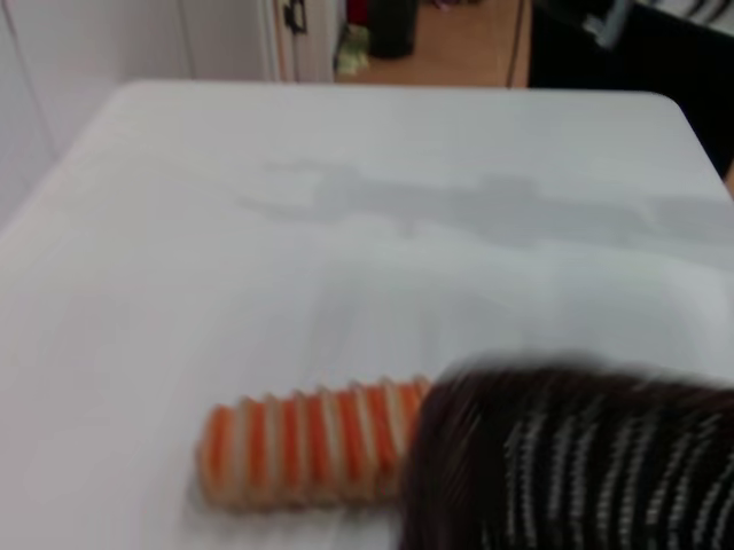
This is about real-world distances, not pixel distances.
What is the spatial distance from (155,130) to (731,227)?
21.81 inches

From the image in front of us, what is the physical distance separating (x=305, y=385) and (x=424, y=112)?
1.317ft

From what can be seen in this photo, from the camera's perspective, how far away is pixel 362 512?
0.39 m

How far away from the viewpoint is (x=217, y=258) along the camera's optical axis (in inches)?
22.26

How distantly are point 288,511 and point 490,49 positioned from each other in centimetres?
268.5

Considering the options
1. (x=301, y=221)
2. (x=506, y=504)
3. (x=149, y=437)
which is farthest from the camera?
(x=301, y=221)

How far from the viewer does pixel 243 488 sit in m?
0.37

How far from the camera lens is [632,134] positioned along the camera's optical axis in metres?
0.71

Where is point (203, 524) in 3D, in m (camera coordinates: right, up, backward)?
(-0.085, -0.134, -0.383)

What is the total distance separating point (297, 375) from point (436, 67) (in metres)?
2.43

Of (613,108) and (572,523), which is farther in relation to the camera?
(613,108)

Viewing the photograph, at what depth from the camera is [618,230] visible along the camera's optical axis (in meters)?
0.59

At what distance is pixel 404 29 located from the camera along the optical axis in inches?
105.99

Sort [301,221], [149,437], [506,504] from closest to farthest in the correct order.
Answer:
[506,504]
[149,437]
[301,221]

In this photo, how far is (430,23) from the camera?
303.2 cm

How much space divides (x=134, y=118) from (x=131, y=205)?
172 millimetres

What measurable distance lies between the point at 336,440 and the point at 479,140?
1.386 ft

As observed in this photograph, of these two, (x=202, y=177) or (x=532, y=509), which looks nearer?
(x=532, y=509)

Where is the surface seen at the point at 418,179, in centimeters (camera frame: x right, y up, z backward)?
(5.5, 9.2, -65.2)

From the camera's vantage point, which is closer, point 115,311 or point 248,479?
point 248,479

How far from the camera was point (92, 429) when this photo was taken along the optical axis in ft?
1.43

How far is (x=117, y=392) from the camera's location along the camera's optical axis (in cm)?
45.8

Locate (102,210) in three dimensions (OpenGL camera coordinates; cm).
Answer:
(-22.7, 6.0, -62.3)
